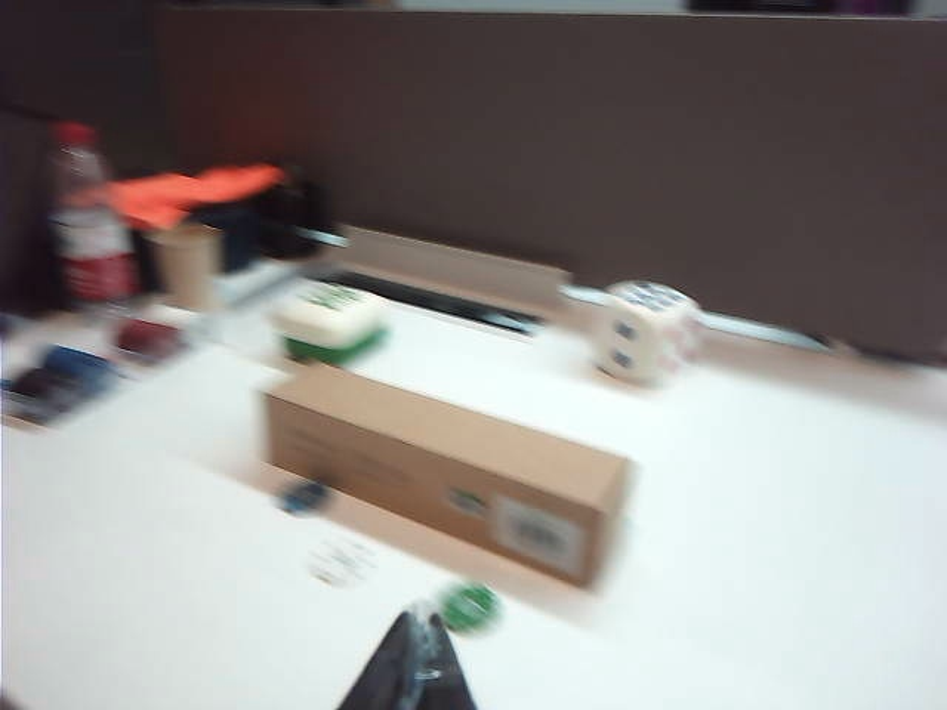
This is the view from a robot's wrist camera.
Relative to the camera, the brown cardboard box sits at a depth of 42.9 cm.
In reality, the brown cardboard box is 8.7 cm wide.
